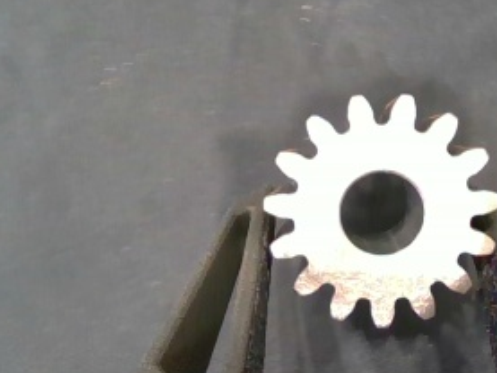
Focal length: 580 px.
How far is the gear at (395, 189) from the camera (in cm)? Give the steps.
Physical size ≈ 3.9 cm
Opposite edges: (331, 282), (448, 114)
Size in the image = √((448 − 331)² + (282 − 114)²) = 205 px
Distance = focal length × physical size ÷ size in the image = 580 × 3.9 ÷ 205 = 11.0 cm
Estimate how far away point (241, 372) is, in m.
0.078
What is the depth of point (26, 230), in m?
0.150
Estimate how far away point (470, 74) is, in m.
0.144
